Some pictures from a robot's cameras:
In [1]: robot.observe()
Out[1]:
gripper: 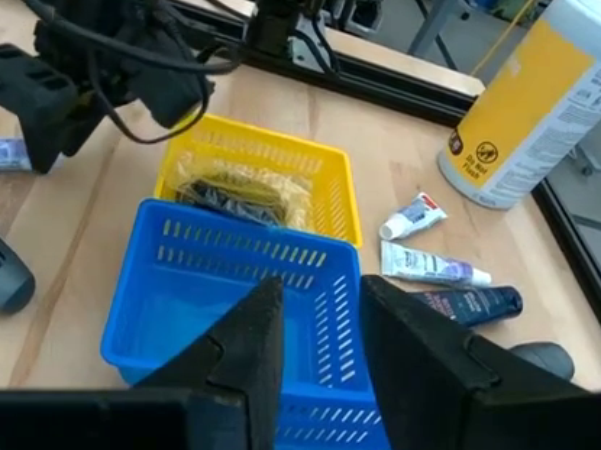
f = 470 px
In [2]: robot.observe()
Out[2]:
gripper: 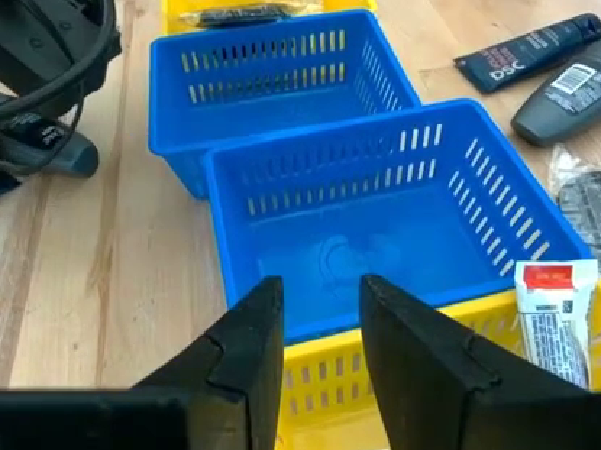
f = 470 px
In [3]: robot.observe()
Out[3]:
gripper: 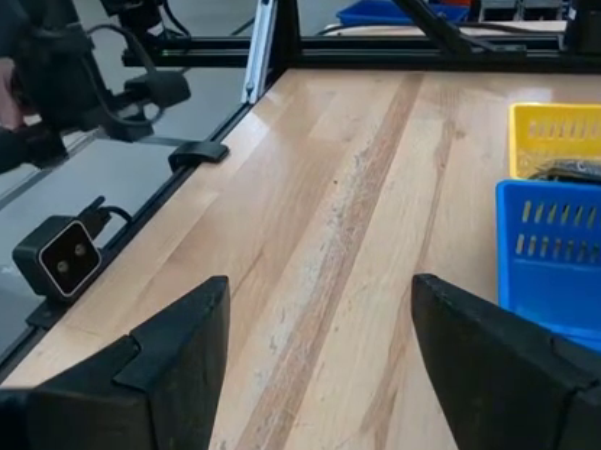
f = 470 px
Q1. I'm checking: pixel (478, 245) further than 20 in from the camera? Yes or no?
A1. no

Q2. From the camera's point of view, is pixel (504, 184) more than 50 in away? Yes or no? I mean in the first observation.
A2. no

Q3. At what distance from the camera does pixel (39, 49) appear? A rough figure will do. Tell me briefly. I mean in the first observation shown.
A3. About 11 in from the camera.

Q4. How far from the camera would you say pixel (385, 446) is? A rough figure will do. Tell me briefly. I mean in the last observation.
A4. Close to 9 in.

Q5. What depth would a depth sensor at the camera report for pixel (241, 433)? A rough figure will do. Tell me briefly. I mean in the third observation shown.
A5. Close to 10 in.

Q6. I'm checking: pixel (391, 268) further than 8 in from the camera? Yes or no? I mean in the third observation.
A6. yes

